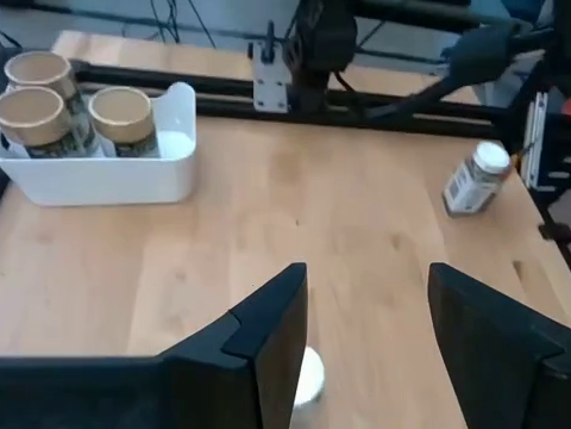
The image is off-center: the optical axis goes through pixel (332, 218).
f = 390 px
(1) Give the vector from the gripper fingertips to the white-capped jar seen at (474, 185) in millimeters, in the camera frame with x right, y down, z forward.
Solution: (176, -63, 398)
